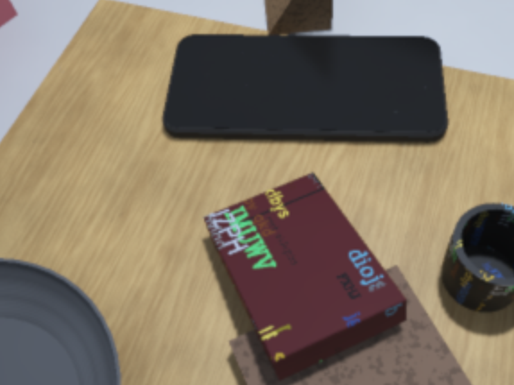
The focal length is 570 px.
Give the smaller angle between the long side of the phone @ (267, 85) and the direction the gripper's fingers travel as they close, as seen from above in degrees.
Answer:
4
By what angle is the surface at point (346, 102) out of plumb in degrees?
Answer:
90
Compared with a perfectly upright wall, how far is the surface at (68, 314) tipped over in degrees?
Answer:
56
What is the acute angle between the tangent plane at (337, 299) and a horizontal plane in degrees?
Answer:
13
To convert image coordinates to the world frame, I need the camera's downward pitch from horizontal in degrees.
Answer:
56
